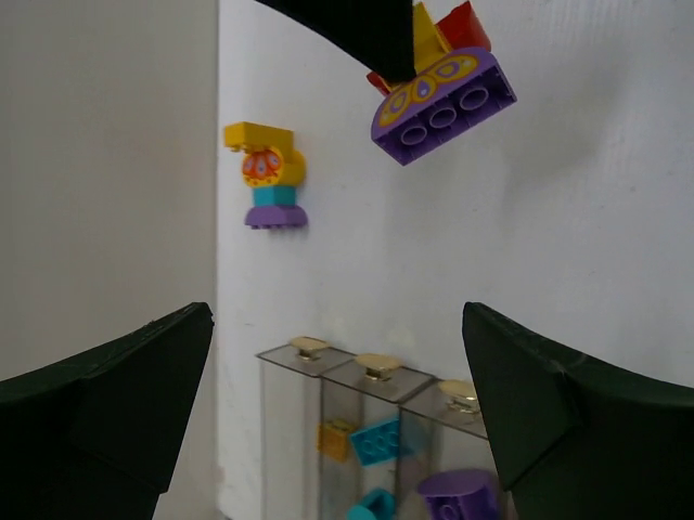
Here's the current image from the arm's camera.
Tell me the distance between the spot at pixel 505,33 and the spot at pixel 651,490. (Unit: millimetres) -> Approximately 320 millimetres.
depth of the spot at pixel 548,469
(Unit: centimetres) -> 8.7 centimetres from the camera.
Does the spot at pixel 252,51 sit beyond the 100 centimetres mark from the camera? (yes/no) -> No
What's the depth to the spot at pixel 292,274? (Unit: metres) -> 0.461 metres or so.
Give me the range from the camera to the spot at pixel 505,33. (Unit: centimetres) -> Maybe 30.1 centimetres.
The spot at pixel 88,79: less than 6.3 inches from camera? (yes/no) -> No
